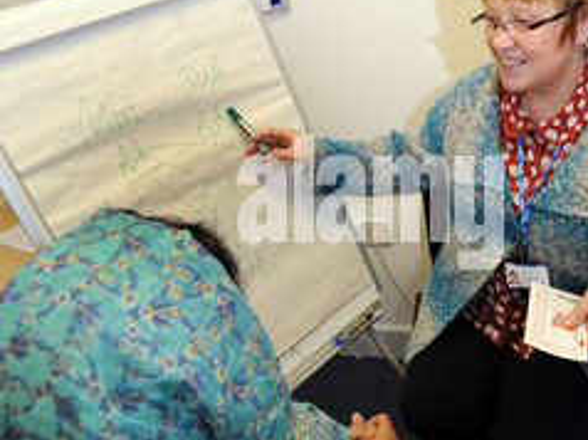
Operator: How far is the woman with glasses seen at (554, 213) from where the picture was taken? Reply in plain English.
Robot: 1.62 metres.
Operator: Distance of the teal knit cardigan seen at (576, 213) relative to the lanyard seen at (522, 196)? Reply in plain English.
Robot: roughly 0.12 metres
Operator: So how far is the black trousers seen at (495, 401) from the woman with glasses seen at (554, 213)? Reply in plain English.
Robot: 0.45 metres or so.
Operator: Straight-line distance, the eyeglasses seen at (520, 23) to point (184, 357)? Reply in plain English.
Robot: 0.95 metres or so.
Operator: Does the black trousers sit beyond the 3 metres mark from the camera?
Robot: no
